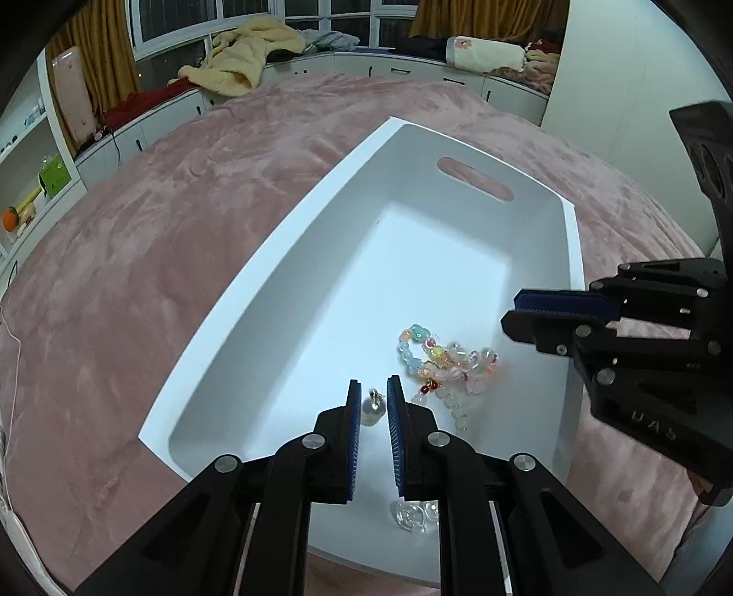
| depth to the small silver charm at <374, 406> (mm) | 126 |
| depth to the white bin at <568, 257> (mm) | 158 |
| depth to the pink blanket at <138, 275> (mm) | 218 |
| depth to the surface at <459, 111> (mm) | 494 |
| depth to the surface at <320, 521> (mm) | 151 |
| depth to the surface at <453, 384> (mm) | 209 |
